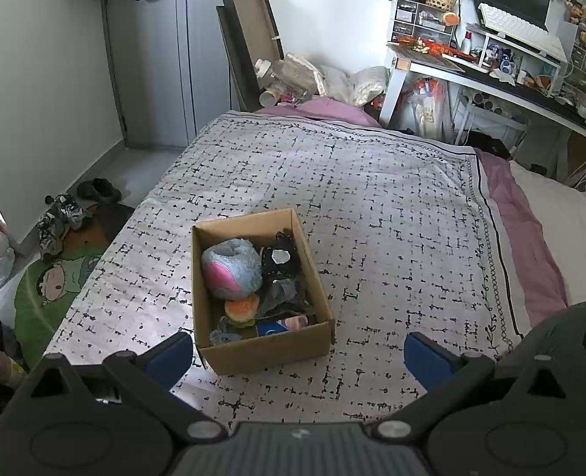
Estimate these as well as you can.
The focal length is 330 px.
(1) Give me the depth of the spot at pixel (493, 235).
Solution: around 59.1 centimetres
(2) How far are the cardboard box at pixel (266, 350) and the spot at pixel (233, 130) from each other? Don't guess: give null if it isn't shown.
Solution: around 66.2 centimetres
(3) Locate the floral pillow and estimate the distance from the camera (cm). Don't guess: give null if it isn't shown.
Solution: null
